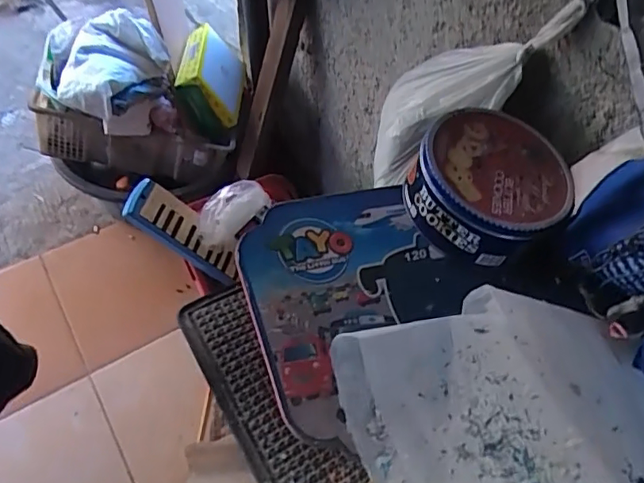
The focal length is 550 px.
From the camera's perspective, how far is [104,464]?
1.292 metres

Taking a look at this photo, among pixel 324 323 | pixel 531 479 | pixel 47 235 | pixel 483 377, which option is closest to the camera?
pixel 531 479

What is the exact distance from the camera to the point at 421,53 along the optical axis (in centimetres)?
101.7

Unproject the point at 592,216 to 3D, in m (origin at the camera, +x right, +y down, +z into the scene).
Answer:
(0.301, -0.027, 0.596)

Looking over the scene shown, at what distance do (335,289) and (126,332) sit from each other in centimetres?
104.6

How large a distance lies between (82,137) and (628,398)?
1.296 m

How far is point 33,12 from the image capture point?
85.31 inches

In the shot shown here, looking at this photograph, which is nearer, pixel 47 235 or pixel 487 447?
pixel 487 447

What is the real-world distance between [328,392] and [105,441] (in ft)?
3.213

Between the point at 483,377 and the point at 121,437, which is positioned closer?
the point at 483,377

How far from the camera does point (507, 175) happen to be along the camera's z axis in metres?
0.662

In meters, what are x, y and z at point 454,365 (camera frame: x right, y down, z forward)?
(0.108, 0.100, 0.448)

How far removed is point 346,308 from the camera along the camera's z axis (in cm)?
60.9

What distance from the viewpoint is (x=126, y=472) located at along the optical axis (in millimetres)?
1278

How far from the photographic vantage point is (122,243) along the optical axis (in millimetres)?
1664

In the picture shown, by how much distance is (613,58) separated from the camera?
2.144ft

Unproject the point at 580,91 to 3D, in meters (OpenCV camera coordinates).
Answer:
(0.350, -0.203, 0.720)

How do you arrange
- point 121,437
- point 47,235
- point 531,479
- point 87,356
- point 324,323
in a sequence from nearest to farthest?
point 531,479 < point 324,323 < point 121,437 < point 87,356 < point 47,235

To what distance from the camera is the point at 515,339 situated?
1.592 ft

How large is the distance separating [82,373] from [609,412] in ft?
4.257

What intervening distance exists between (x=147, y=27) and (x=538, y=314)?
1187mm

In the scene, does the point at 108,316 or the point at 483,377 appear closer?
the point at 483,377

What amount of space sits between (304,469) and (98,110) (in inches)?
39.64
